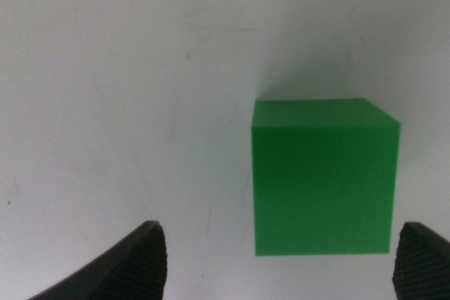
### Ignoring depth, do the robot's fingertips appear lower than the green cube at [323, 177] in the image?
yes

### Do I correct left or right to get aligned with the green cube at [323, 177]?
right

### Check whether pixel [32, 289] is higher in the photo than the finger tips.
no

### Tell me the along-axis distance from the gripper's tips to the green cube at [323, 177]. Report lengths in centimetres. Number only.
1.9

